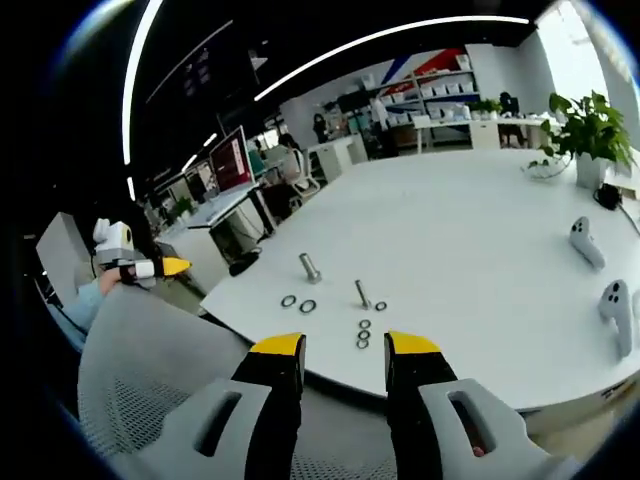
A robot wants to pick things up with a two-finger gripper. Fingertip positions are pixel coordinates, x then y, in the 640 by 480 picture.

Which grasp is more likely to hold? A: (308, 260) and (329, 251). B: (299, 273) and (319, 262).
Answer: B

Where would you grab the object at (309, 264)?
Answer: [[299, 272], [318, 260]]

